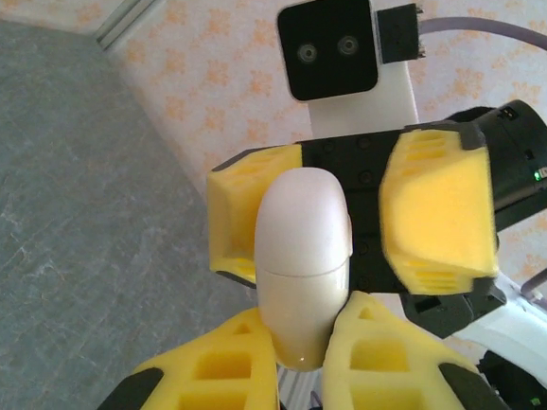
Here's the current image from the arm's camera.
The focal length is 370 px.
How wide do my fingers need to spread to hold the glossy white oval charging case near (302, 258)? (Unit: cm) Roughly is fine. Tell me briefly.
Answer:
My estimate is 2 centimeters.
wondering how long the glossy white oval charging case near (302, 258) is
(Unit: cm) Roughly is fine. Tell me briefly.
Answer:
I'd say 5 centimeters.
